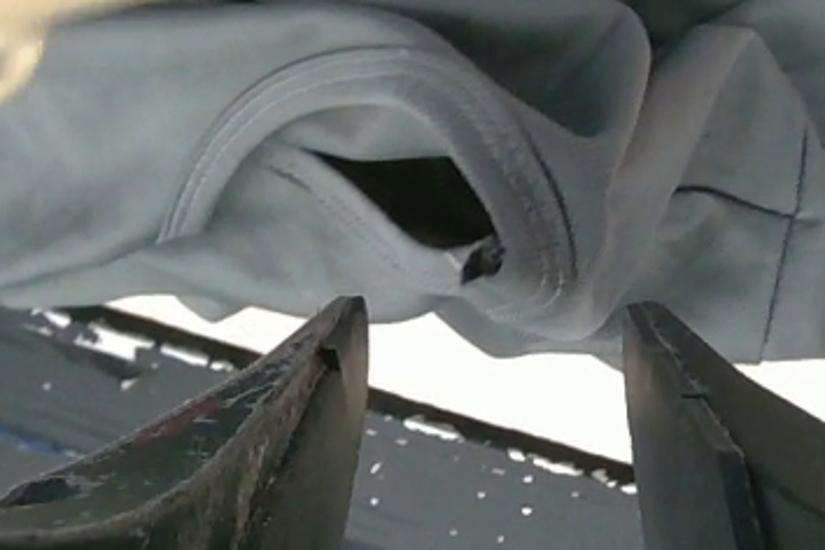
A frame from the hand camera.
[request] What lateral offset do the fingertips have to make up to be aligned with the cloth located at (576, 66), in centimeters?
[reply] 1.6 to the right
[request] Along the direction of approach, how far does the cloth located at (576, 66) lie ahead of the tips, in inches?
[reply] 2.9
